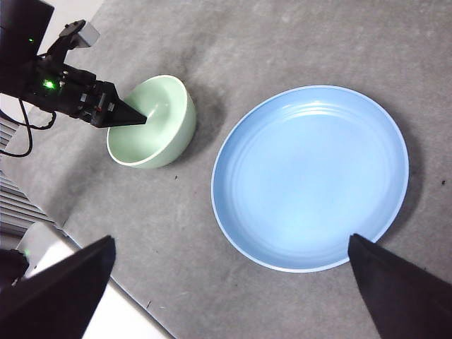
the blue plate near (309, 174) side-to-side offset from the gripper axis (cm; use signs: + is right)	8
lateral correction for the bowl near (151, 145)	left
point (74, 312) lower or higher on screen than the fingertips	lower
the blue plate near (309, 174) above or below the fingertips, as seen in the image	above
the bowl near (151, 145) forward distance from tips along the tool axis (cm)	34
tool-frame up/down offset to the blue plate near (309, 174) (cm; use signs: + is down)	6
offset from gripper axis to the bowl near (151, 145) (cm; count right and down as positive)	-12, 6
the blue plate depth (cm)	33
